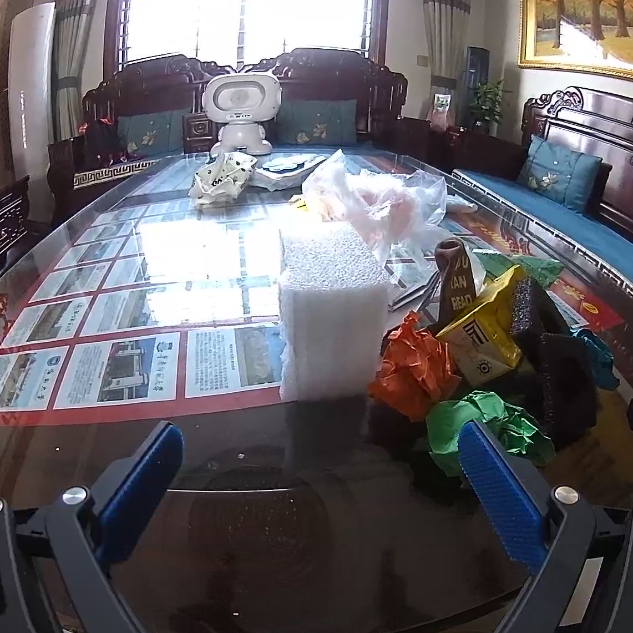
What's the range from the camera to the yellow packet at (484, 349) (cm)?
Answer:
about 20.0 cm
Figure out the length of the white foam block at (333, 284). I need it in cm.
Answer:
about 10.8 cm
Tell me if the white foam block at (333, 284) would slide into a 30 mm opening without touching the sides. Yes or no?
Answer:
no
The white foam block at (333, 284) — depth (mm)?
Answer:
about 161 mm
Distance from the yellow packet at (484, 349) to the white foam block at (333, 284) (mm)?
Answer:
about 111 mm
